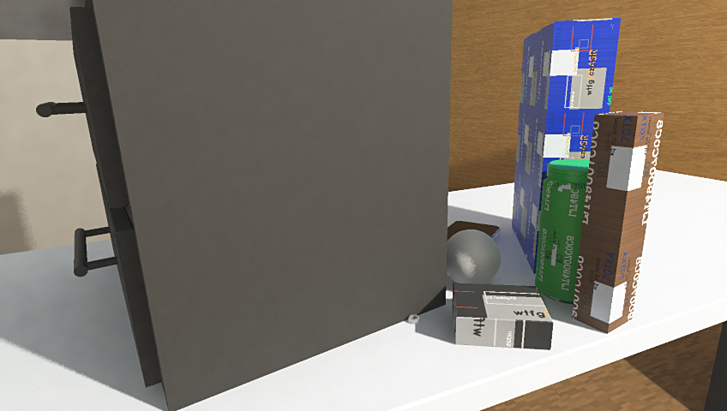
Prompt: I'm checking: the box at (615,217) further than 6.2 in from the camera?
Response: Yes

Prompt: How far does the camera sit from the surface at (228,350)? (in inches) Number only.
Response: 13

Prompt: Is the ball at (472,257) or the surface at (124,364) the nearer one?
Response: surface at (124,364)

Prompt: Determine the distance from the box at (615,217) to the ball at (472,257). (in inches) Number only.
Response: 6

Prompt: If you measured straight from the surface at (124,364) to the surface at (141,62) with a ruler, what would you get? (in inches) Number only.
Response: 11

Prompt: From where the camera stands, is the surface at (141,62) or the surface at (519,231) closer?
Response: surface at (141,62)

